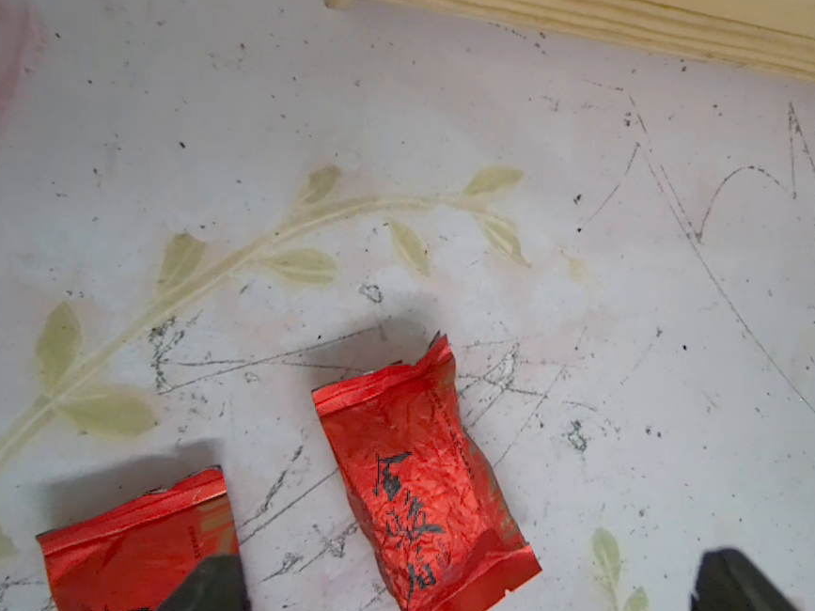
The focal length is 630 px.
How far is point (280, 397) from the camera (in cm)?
23.7
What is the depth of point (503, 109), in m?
0.283
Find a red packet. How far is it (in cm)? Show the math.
Pixel: (455, 556)
Opposite edges: (360, 526), (491, 472)
Span in the image = √((491 − 360)² + (526 − 472)²) = 142 px
True span ≈ 4.9 cm
Distance from the camera = focal length × true span ÷ span in the image = 630 × 4.9 ÷ 142 = 21.7 cm
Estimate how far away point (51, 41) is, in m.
0.218
